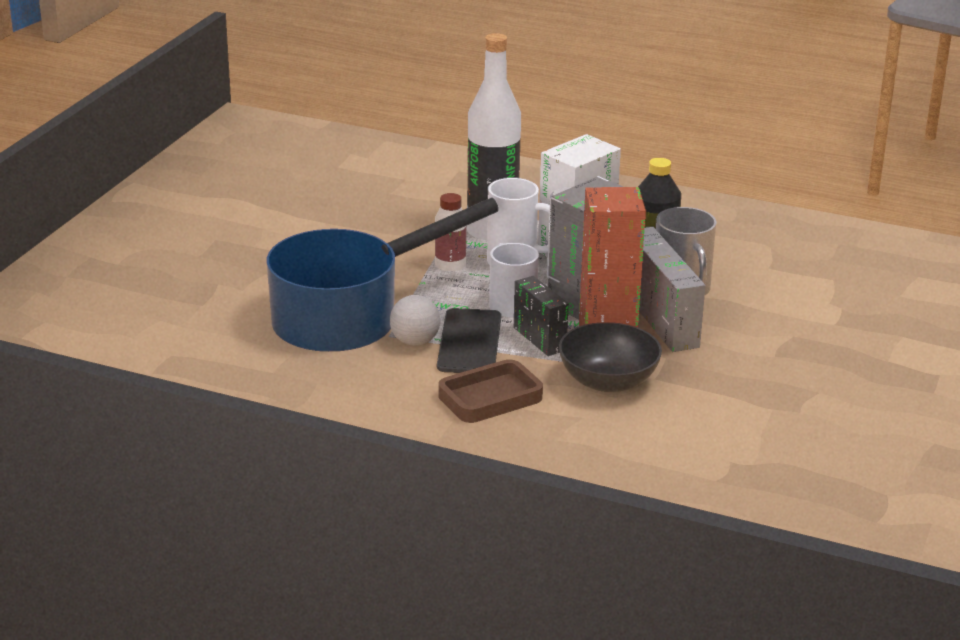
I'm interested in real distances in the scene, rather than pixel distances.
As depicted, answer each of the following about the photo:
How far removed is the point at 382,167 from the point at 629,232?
67.0 cm

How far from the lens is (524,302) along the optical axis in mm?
2376

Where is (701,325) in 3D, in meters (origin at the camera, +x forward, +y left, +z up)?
(2.365, -0.291, -0.007)

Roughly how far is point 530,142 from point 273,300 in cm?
219.4

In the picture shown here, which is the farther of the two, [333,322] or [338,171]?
[338,171]

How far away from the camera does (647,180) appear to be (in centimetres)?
251.7

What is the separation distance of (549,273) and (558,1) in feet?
9.978

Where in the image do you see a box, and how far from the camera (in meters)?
(670, 294), 2.347 meters

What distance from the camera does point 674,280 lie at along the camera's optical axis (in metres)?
2.343

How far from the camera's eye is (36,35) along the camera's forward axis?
16.617ft

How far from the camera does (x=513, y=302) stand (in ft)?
7.985

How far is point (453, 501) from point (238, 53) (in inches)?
133.80

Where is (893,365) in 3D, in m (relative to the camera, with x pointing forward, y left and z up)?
(2.352, -0.540, -0.059)

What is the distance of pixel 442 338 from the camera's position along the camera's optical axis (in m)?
2.379

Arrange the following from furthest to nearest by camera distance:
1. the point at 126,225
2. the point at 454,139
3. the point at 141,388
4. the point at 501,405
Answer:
1. the point at 454,139
2. the point at 126,225
3. the point at 501,405
4. the point at 141,388

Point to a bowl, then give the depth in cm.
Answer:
(609, 355), 234.4 cm

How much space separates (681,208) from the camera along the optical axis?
8.239 ft

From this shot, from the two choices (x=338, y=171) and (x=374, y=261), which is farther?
(x=338, y=171)

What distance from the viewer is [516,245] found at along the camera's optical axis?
8.072 ft
